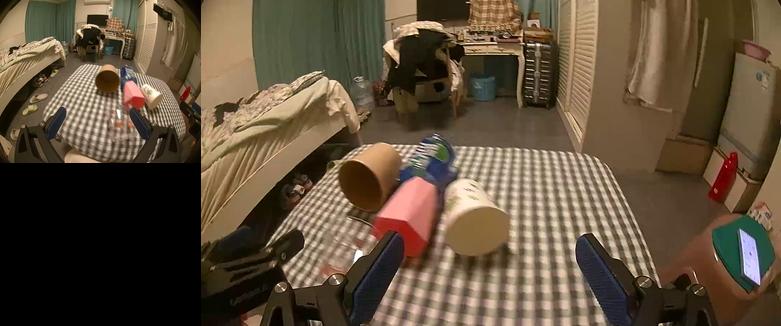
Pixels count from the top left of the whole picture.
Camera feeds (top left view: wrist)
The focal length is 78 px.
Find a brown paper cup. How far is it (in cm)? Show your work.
Position in the image: (107, 79)
Edge pixels: (98, 73), (118, 86)
Size in the image = sqrt((118 - 98)^2 + (86 - 73)^2) = 24 px
True size ≈ 9.3 cm
Distance = focal length * true size / size in the image = 78 * 9.3 / 24 = 30.2 cm
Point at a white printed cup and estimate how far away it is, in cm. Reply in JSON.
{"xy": [151, 96], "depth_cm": 20.5}
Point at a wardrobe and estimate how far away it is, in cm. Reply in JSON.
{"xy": [148, 37], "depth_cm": 112.0}
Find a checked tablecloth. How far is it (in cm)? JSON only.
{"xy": [81, 106], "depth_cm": 22.5}
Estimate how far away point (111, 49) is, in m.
2.30
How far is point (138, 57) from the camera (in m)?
1.72
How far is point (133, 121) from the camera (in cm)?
9.2
